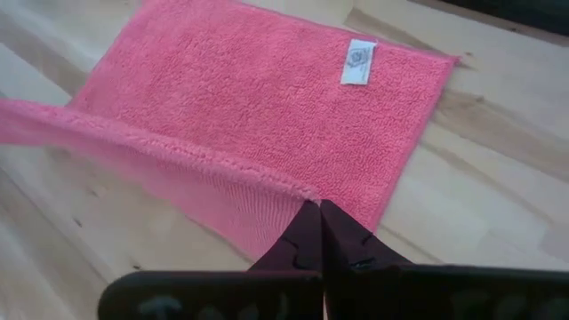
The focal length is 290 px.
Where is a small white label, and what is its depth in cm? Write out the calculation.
Location: (357, 60)
Edges: (345, 60), (370, 65)
Span in the image = sqrt((370 - 345)**2 + (65 - 60)**2) = 25 px
Actual span ~ 1.9 cm
Depth = focal length * actual span / span in the image = 290 * 1.9 / 25 = 22.0 cm
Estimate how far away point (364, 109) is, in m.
0.213
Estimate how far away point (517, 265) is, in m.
0.163
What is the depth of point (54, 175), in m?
0.267
